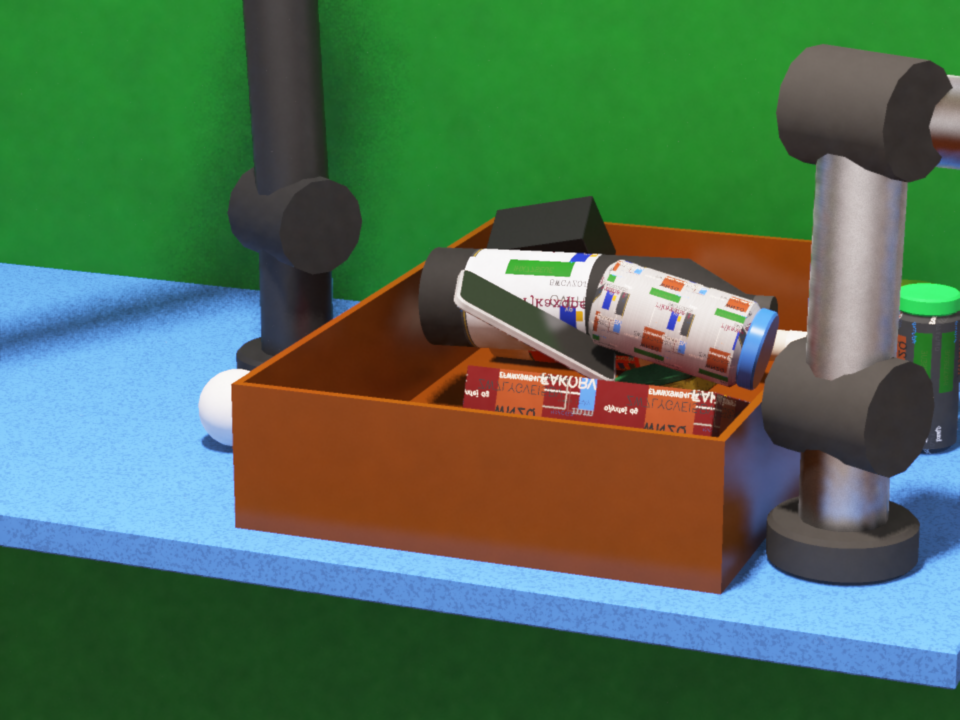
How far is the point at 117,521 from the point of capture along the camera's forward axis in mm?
2114

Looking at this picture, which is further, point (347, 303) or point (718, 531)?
point (347, 303)

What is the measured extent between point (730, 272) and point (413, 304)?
1.082 feet

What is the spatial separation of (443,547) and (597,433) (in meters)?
0.16

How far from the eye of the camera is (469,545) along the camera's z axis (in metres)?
2.03

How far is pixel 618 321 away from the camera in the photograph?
2.18 metres

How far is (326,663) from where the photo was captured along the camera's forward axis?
2.88m

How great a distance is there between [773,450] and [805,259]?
1.513ft

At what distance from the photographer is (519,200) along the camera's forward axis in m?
2.64

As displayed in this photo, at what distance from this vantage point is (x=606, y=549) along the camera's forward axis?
6.515 feet

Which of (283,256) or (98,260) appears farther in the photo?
(98,260)

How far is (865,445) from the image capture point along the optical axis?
193.7 cm

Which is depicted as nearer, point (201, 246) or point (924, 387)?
point (924, 387)

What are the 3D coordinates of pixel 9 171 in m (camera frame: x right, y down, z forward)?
(-0.509, -0.204, 2.857)

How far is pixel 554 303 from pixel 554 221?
0.558ft

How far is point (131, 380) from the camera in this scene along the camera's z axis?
2477mm

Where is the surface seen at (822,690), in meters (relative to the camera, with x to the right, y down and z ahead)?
(0.345, 0.333, 2.664)
